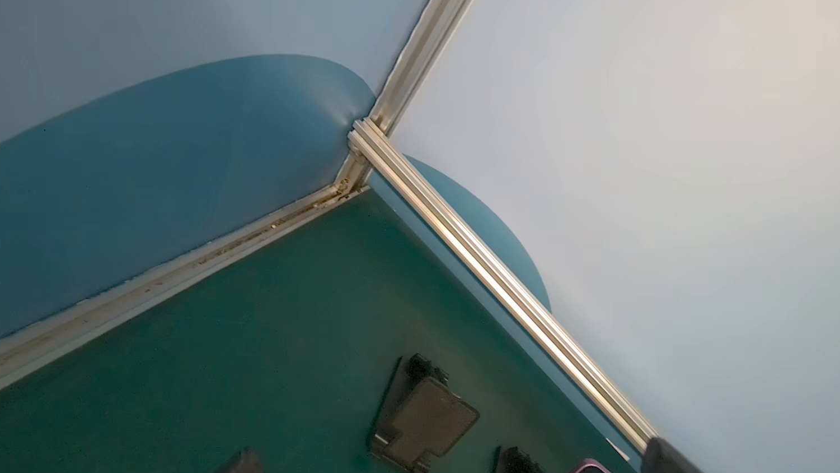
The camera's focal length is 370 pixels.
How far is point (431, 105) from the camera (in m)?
0.51
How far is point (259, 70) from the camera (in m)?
0.30
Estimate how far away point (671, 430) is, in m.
0.55
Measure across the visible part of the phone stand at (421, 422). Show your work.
True size ≈ 9.2 cm
Opposite edges: (384, 396), (452, 445)
Size in pixels = √((452 - 384)² + (445 - 396)²) = 84 px
